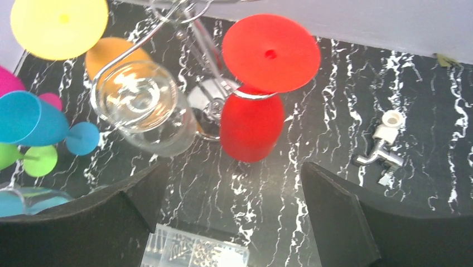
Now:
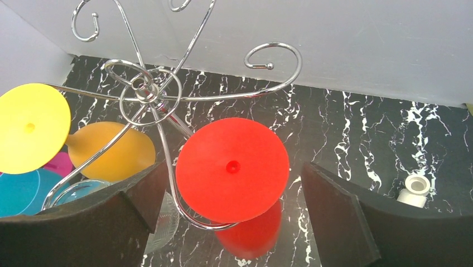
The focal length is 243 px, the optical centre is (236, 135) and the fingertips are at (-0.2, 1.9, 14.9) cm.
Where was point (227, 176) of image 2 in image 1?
[264, 60]
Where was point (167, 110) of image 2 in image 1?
[194, 14]
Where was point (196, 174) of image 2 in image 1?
[239, 55]
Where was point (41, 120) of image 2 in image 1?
[76, 13]
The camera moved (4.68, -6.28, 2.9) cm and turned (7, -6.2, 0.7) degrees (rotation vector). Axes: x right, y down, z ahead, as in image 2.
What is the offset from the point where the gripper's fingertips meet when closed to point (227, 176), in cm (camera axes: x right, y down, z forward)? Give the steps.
Same point in image 1: (264, 60)
Lens distortion: small
Without the rotation = (264, 60) rotated by (-7, 6.2, -0.7) degrees = (289, 90)
Parallax in y = 90 - 176 = -86 px
Pixels from centre = 90 - 135 = -45 px
Depth = (focal length × move down - pixels from centre × move ahead) / parallax = (243 × (-6.28) - (-45) × 2.9) / (-86) = (-1526.04 - (-130.5)) / (-86) = -1395.54 / (-86) = 16.2 cm
Right of the camera = (x - centre x) × depth / focal length = (227 - 236) × 16.2 / 243 = -0.6 cm
Down from the camera = (y - centre y) × depth / focal length = (176 - 135) × 16.2 / 243 = 2.7 cm
Offset = (right, down, depth) - fingertips = (-0.6, 2.7, 16.2) - (-0.2, 1.9, 14.9) = (-0.4, 0.8, 1.3) cm
Would the fingertips close on that exact spot? maybe
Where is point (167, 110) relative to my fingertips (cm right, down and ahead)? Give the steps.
Same point in image 1: (194, 14)
Lens distortion: small
Without the rotation = (194, 14) rotated by (-7, 6.2, -0.7) degrees = (221, 51)
Parallax in y = 51 - 110 = -59 px
Pixels from centre = 51 - 135 = -84 px
Depth = (focal length × move down - pixels from centre × move ahead) / parallax = (243 × (-6.28) - (-84) × 2.9) / (-59) = (-1526.04 - (-243.6)) / (-59) = -1282.44 / (-59) = 21.7 cm
Right of the camera = (x - centre x) × depth / focal length = (167 - 236) × 21.7 / 243 = -6.2 cm
Down from the camera = (y - centre y) × depth / focal length = (110 - 135) × 21.7 / 243 = -2.2 cm
Offset = (right, down, depth) - fingertips = (-6.2, -2.2, 21.7) - (-0.2, 1.9, 14.9) = (-6.0, -4.1, 6.8) cm
Would the fingertips close on that exact spot? no
